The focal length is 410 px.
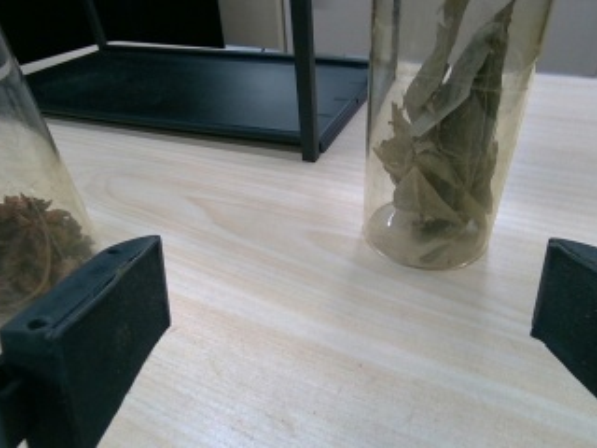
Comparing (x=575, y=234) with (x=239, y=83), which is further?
(x=239, y=83)

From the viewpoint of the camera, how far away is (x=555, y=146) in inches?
11.32

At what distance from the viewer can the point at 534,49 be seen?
14.1cm

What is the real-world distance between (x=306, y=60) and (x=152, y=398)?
19.9cm

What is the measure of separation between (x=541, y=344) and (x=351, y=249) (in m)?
0.09

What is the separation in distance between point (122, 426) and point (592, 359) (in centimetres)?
14.3

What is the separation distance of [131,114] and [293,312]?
0.25m

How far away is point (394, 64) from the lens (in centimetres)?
15.5

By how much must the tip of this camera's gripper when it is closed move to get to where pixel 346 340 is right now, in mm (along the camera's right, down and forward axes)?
(7, 41, 53)

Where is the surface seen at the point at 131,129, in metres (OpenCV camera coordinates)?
(-0.143, -0.081, 0.353)

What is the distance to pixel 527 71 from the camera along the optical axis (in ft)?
0.48

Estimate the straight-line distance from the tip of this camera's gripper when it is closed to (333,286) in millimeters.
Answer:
81

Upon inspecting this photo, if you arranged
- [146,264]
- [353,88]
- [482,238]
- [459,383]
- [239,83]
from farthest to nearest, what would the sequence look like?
[239,83] → [353,88] → [482,238] → [459,383] → [146,264]

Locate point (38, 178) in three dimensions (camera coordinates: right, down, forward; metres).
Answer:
(-0.102, -0.018, 0.161)

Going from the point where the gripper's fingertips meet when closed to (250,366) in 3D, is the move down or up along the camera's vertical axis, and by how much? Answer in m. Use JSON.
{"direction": "down", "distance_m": 0.049}

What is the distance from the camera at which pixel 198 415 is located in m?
0.14

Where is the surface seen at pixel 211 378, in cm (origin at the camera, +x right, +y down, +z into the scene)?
(-3.3, 5.9, 15.5)

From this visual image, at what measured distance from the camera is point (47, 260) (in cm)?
17.2

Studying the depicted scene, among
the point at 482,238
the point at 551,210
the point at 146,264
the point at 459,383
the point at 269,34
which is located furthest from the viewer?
the point at 269,34

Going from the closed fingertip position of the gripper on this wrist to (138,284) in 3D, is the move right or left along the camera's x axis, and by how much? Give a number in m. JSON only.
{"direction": "left", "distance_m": 0.043}

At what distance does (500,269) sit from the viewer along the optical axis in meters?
0.19

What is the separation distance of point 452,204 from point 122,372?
145 mm

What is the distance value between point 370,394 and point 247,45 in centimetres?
195.9

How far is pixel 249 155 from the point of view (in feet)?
0.99

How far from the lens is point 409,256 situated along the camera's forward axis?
0.633 feet

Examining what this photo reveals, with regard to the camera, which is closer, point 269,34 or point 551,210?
point 551,210

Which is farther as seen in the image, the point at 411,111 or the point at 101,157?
the point at 101,157
